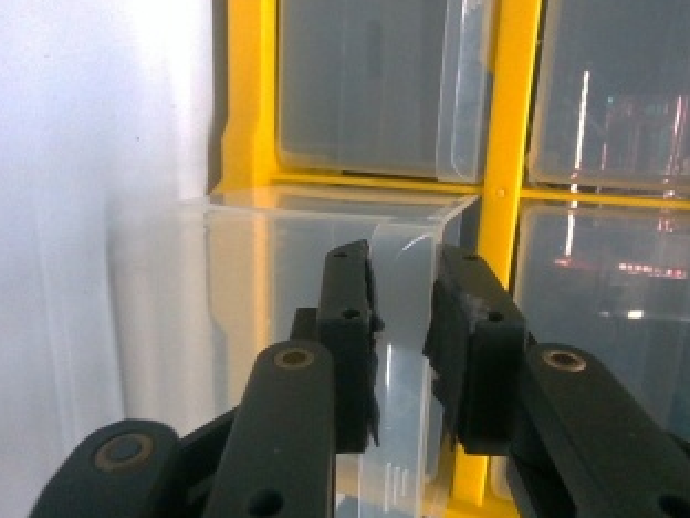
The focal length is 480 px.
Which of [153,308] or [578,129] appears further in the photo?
[153,308]

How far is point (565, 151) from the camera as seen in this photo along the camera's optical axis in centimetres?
15.6

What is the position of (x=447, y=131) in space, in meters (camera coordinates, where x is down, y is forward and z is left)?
(-0.041, 0.155, -0.033)

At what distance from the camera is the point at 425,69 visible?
0.541 ft

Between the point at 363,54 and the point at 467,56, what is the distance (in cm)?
4.0

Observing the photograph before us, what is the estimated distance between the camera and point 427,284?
0.280 feet

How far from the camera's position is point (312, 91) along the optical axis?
18.3 centimetres

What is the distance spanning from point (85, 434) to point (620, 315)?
0.180 metres

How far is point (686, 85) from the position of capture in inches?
5.58

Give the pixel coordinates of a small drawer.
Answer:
[328, 231]

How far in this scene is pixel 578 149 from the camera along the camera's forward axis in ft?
0.508

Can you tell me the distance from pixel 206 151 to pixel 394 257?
0.131 m

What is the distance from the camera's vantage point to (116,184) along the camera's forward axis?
153 mm

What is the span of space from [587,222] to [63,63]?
0.165 m

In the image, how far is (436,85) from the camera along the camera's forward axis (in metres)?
0.165

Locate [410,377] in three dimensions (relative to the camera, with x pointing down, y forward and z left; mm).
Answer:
(22, 88, -12)

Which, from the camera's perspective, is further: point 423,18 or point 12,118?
point 423,18

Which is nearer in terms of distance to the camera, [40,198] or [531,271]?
[40,198]
